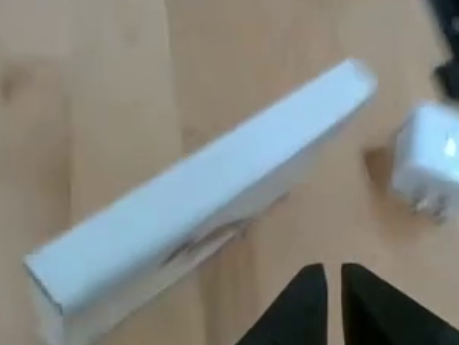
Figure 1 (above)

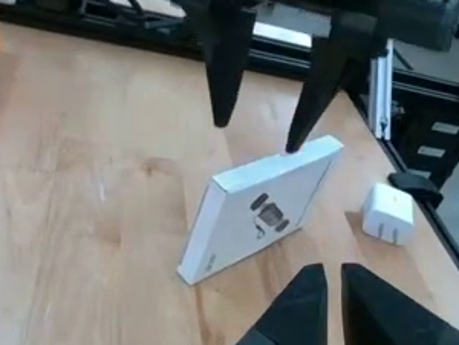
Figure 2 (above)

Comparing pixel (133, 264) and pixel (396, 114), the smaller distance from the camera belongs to pixel (133, 264).
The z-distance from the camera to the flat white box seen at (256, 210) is 31.6 centimetres.
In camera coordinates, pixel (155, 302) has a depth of 30.6 centimetres.
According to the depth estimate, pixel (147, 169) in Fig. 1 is 22.4 centimetres from the camera.
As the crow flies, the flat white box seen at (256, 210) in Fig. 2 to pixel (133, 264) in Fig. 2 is 8.6 centimetres.
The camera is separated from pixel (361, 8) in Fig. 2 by 23.4 centimetres.
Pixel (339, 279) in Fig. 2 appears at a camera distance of 36.0 centimetres.
